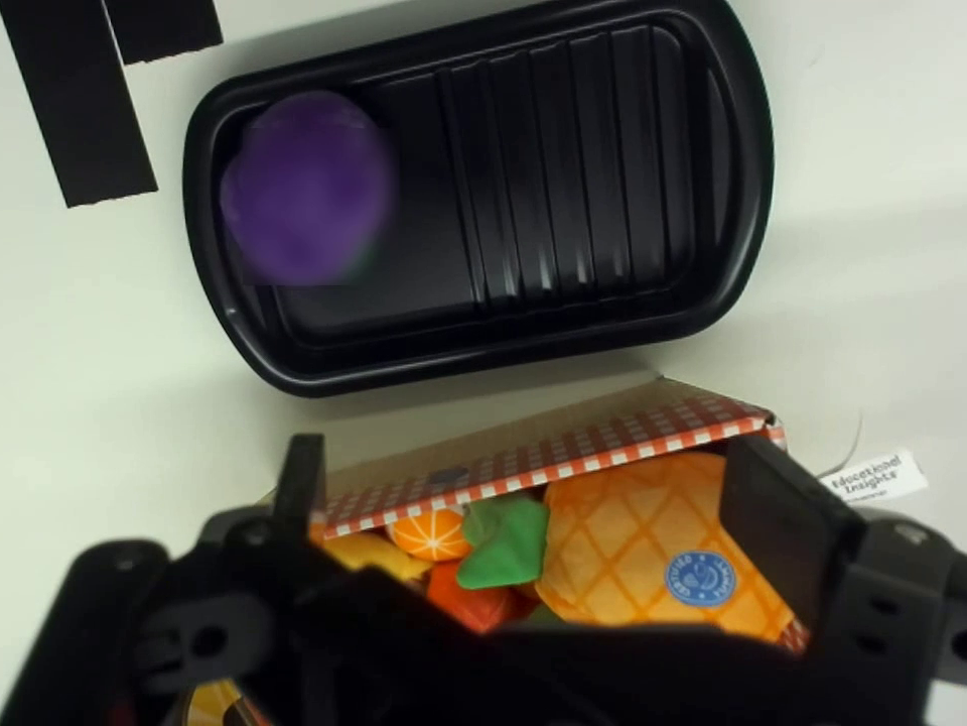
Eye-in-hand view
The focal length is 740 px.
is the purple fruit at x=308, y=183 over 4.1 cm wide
Yes.
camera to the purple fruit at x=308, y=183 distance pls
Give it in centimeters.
~29.4 cm.
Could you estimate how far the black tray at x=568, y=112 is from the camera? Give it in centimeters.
~33.4 cm.
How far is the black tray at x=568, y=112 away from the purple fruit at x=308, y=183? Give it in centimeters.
~12.7 cm.
